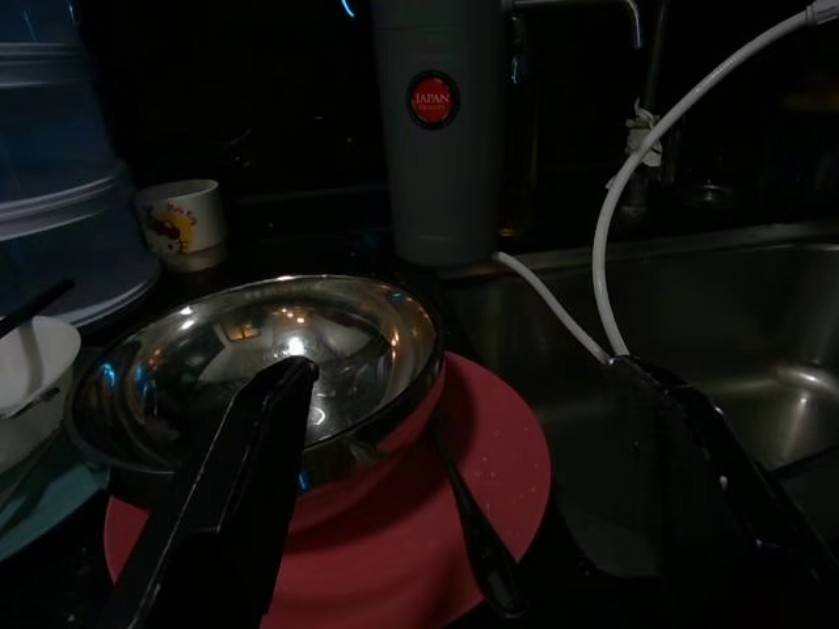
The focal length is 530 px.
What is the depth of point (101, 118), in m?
0.493
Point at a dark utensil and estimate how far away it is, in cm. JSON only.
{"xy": [493, 564], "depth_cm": 20.1}
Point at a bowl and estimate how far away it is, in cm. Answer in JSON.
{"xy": [171, 379], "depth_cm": 25.7}
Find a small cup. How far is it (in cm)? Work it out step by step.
Position in the image: (178, 212)
Endpoints: (145, 234), (224, 218)
Size in pixels = sqrt((224 - 145)^2 + (234 - 218)^2) = 81 px
Real size ≈ 7.8 cm
Depth = focal length * real size / size in pixels = 530 * 7.8 / 81 = 51.0 cm
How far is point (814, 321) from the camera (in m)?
0.627
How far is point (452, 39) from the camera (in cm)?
43.0
